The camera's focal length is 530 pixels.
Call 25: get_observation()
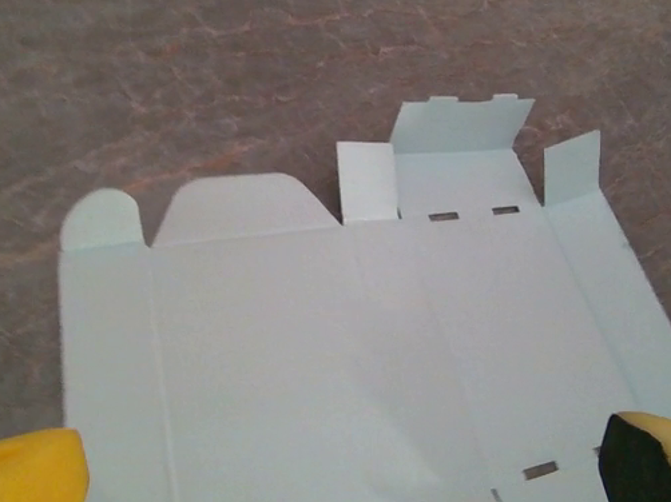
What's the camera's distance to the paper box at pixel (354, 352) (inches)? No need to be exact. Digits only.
10
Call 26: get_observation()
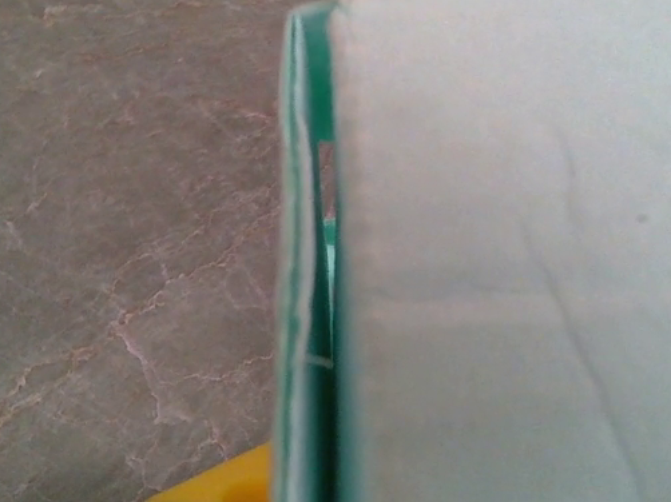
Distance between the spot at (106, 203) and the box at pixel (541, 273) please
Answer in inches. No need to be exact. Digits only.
9
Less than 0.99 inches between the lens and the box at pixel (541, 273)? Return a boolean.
False
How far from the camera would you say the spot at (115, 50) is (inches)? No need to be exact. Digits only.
11
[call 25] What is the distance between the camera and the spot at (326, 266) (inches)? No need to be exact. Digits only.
11
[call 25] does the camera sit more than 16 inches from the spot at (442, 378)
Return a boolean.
False
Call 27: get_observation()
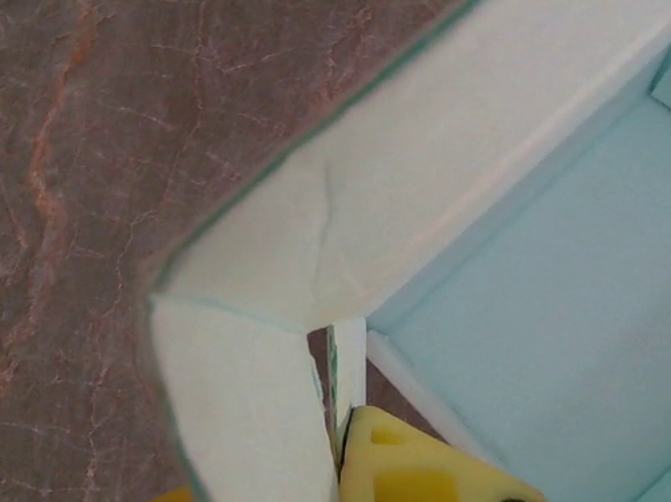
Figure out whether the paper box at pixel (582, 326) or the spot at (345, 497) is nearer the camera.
spot at (345, 497)
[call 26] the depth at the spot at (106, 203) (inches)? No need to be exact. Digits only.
9
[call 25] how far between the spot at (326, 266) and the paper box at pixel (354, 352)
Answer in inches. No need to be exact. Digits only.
2
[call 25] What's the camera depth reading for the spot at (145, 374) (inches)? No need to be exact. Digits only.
9
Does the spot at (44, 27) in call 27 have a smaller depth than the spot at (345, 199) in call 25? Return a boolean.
True
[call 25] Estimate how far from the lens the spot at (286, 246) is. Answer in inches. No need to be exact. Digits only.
11
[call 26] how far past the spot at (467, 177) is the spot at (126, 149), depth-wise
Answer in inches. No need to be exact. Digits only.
8
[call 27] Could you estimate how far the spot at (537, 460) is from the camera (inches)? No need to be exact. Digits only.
8
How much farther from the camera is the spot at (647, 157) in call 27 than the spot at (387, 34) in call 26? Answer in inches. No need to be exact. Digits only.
6
